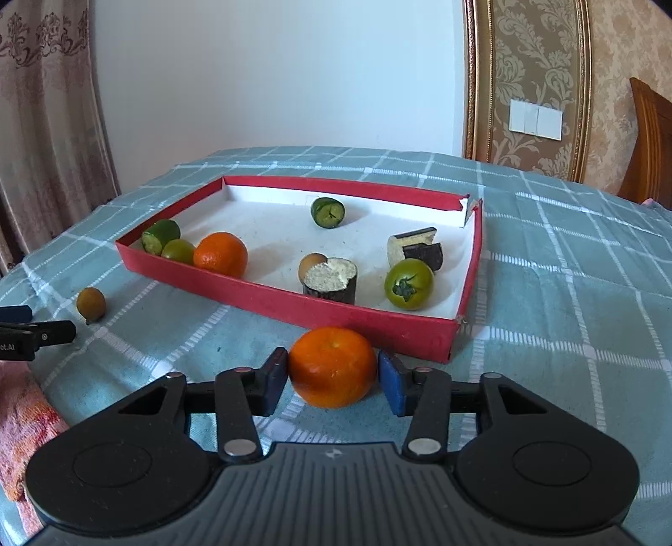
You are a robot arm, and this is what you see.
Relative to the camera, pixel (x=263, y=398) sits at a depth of 3.5 inches.
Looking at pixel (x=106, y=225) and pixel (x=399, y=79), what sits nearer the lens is pixel (x=106, y=225).
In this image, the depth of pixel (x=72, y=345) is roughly 7.4 inches.
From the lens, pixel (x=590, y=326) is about 7.0 inches away.
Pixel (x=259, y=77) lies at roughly 29.2 inches from the camera.
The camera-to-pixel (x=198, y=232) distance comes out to 12.8 inches.
